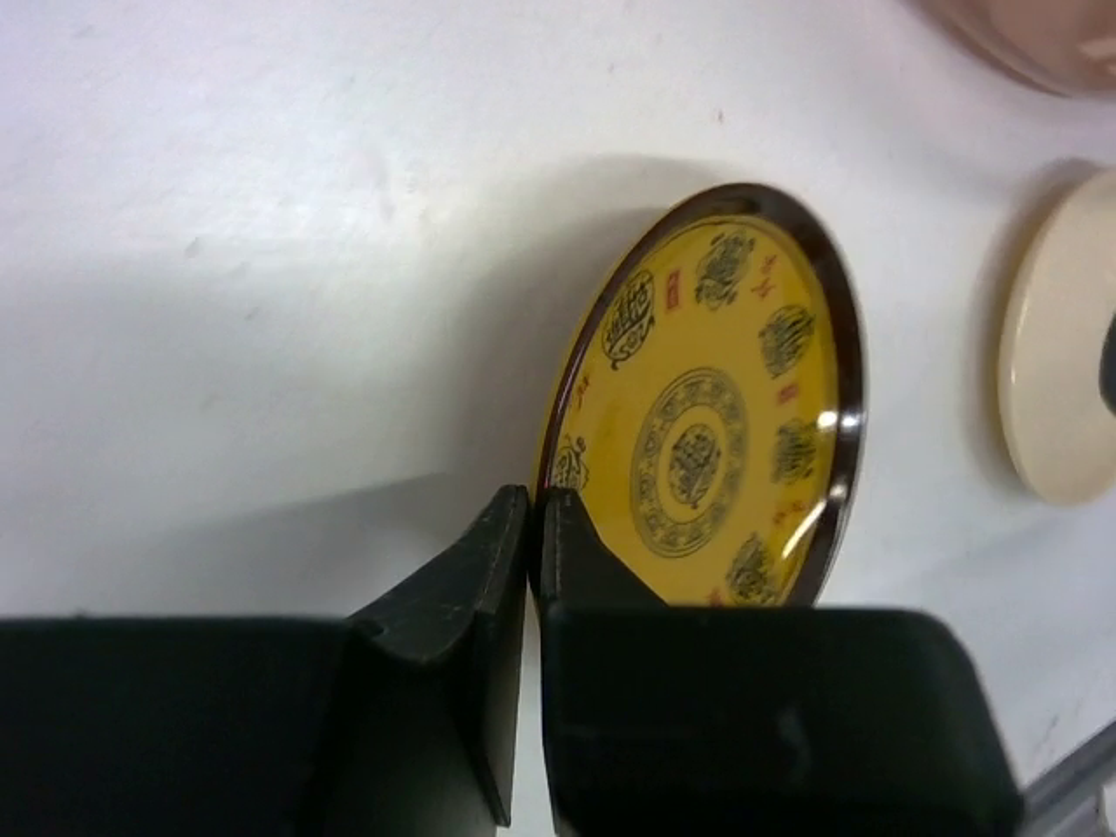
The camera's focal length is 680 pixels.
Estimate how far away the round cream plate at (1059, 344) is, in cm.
31.3
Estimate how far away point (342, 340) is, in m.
0.149
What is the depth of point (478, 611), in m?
0.083
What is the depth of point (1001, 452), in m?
0.302
